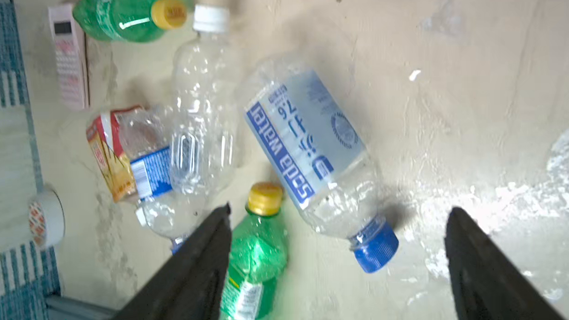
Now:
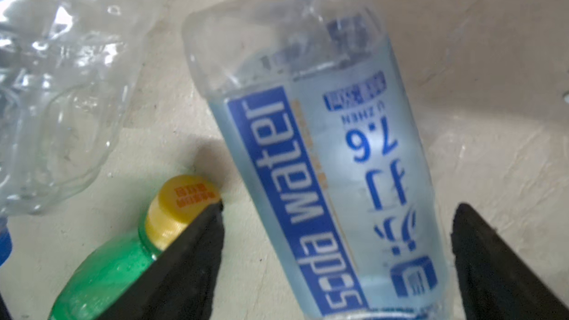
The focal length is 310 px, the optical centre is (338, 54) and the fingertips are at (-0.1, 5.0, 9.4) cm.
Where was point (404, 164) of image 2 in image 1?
[301, 116]
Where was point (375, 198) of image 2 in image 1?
[294, 132]
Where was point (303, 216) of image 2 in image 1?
[277, 150]
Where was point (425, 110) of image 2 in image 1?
[352, 108]
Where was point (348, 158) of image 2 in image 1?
[280, 119]
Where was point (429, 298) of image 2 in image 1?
[331, 176]
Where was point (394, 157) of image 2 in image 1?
[295, 114]
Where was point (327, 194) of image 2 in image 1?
[280, 137]
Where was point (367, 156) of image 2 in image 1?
[286, 115]
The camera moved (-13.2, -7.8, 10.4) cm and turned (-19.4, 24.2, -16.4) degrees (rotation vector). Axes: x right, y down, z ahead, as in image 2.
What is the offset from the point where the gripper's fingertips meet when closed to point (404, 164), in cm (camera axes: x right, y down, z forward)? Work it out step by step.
Same point in image 1: (301, 116)
Lens distortion: small
Corrected for the turn = (301, 116) rotated by (19.4, -24.2, 16.4) degrees = (149, -25)
Parallax in x = 149 - 404 = -255 px
Pixels from centre = 149 - 338 = -189 px
Depth = (focal length * move right - pixels from centre * move ahead) / parallax = (310 * (-13.2) - (-189) * 10.4) / (-255) = (-4092 - (-1965.6)) / (-255) = -2126.4 / (-255) = 8.3 cm
Right of the camera ≈ 1.8 cm
Down from the camera ≈ 2.8 cm
From the fingertips = (right, down, depth) - fingertips = (1.8, 2.8, 8.3) - (-0.1, 5.0, 9.4) = (1.9, -2.2, -1.1) cm
Would the fingertips close on that exact spot? no
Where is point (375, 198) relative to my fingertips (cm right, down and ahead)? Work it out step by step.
Same point in image 1: (294, 132)
Lens distortion: small
Corrected for the turn = (294, 132) rotated by (19.4, -24.2, 16.4) degrees = (137, -10)
Parallax in x = 137 - 375 = -238 px
Pixels from centre = 137 - 338 = -201 px
Depth = (focal length * move right - pixels from centre * move ahead) / parallax = (310 * (-13.2) - (-201) * 10.4) / (-238) = (-4092 - (-2090.4)) / (-238) = -2001.6 / (-238) = 8.4 cm
Right of the camera ≈ 1.0 cm
Down from the camera ≈ 3.7 cm
From the fingertips = (right, down, depth) - fingertips = (1.0, 3.7, 8.4) - (-0.1, 5.0, 9.4) = (1.1, -1.3, -1.0) cm
Would the fingertips close on that exact spot? maybe
